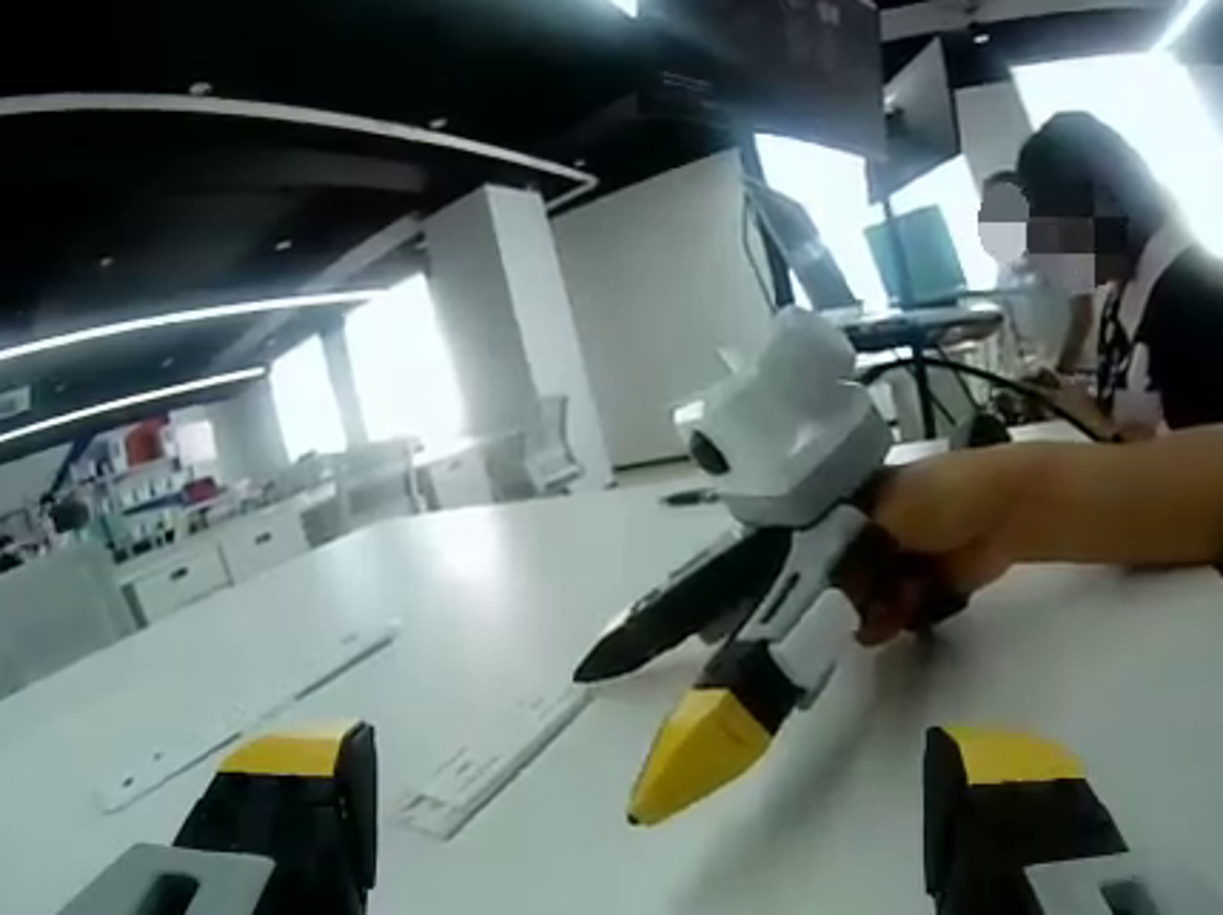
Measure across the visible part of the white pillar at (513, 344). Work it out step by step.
Real size ≈ 95.1 cm
Endpoints: (453, 360), (575, 329)
Size in pixels = √((575 − 453)² + (360 − 329)²) = 126 px
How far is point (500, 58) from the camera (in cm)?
266.6
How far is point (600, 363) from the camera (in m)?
4.966
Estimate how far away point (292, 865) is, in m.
0.060
